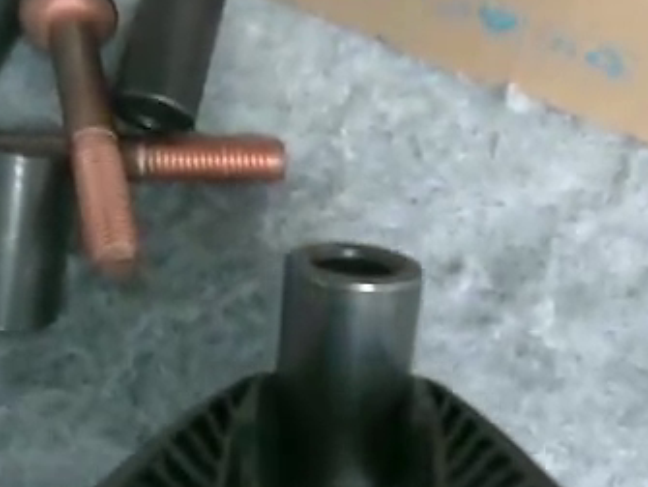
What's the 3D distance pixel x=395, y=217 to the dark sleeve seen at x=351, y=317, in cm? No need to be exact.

around 8 centimetres

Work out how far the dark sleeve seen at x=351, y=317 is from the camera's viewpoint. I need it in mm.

around 110 millimetres

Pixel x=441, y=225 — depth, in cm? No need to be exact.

around 18 centimetres

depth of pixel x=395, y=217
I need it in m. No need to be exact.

around 0.18 metres

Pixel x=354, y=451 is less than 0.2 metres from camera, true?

yes

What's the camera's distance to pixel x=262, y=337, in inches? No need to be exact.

around 7 inches

